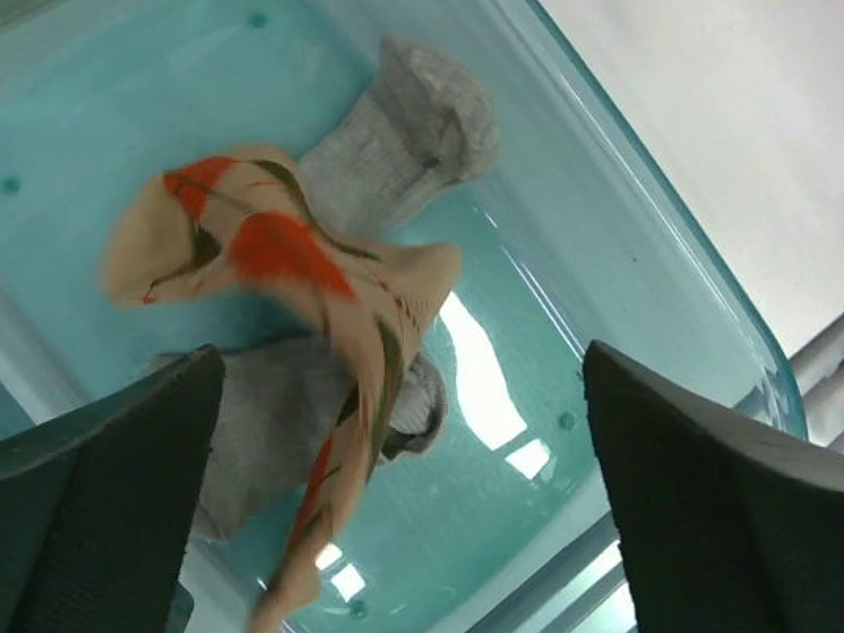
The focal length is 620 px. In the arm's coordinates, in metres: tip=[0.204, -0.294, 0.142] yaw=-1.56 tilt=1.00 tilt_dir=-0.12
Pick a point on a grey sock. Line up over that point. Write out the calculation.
Grey sock: at (286, 387)
Spot straight below the gripper: (343, 350)
Offset right in the picture ≈ -0.025 m
Offset up in the picture ≈ -0.016 m
Picture right, in the arm's axes = (cos(yaw), sin(yaw)) = (cos(-1.56), sin(-1.56)) = (0.011, -1.000)
Picture up, in the arm's axes = (-sin(yaw), cos(yaw)) = (1.000, 0.011)
Move = offset right * picture right + offset up * picture up = -0.025 * (0.011, -1.000) + (-0.016) * (1.000, 0.011) = (-0.016, 0.025) m
New position = tip + move = (0.204, -0.294) + (-0.016, 0.025) = (0.188, -0.269) m
Distance to move = sqrt((-0.016)^2 + 0.025^2) = 0.030 m
Lined up already (within 0.02 m)? 0.030 >= 0.02, so no
